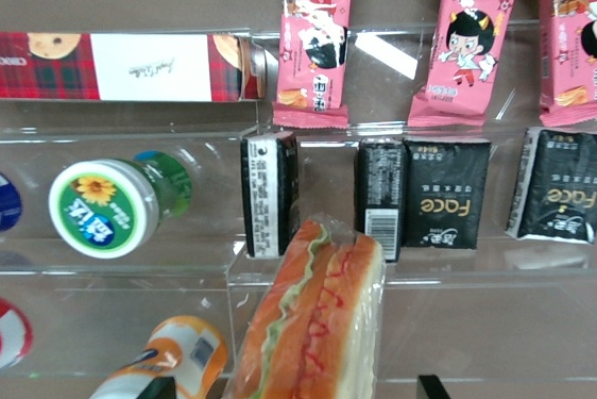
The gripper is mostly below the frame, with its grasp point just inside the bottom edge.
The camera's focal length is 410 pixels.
**From the wrist cam's point of view, where is the sandwich at (310,329) relative to the gripper's aim, horizontally and vertically? No need to be exact. Tell me briefly.**
You'd go 0.00m to the right and 0.01m up.

**Quick check: fingertips to the sandwich at (310,329), along the approach axis, how far? No need to be exact. Tell me briefly.**
It's 0.03m.

